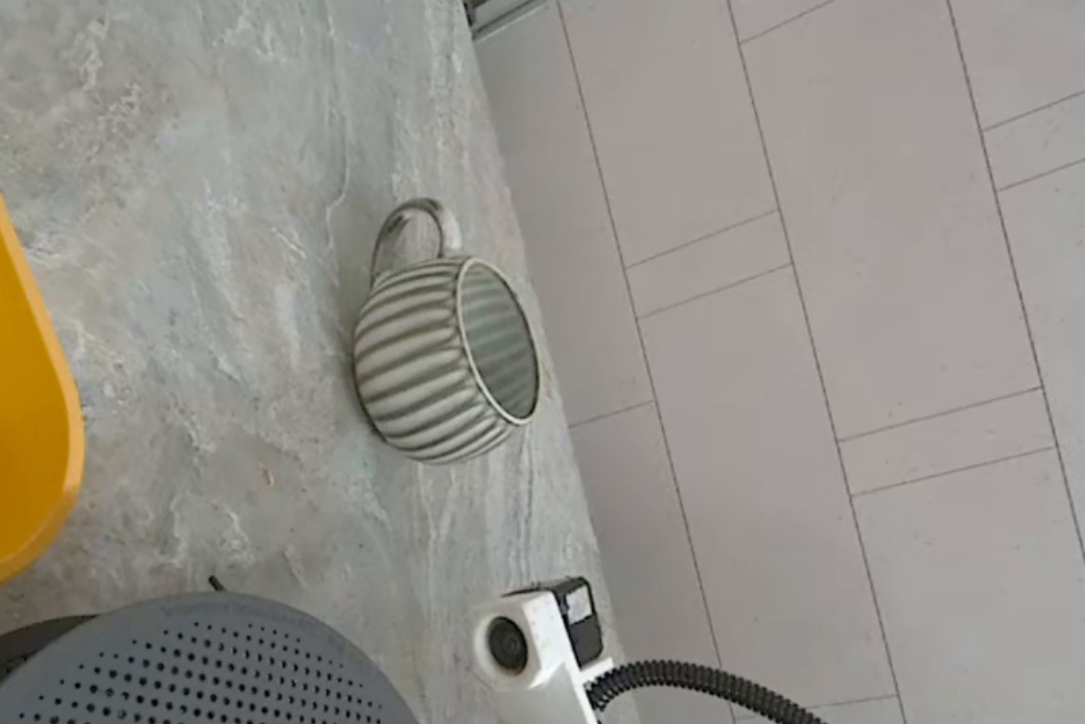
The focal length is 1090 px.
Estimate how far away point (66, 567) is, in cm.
41.8
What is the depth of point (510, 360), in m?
0.615
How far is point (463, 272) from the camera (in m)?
0.559
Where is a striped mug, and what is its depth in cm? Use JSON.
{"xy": [448, 352], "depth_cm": 54.9}
